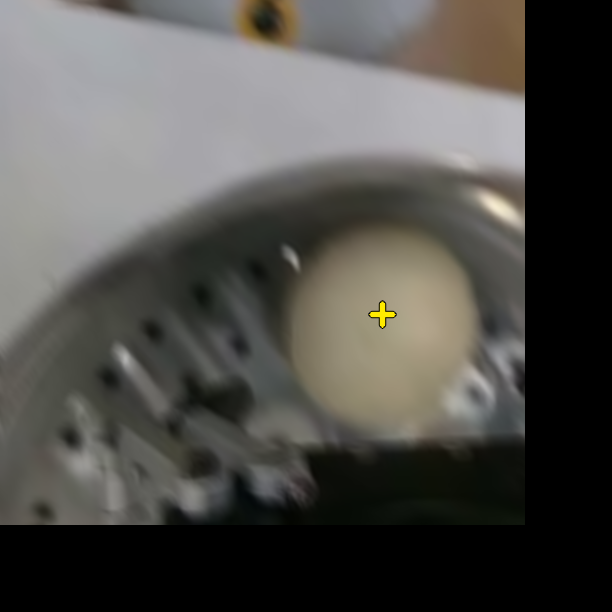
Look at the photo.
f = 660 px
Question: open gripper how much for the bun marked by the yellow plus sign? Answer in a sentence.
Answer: I'd say 6.8 centimeters.

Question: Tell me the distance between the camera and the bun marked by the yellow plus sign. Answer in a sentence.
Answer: That's 22.5 centimeters.

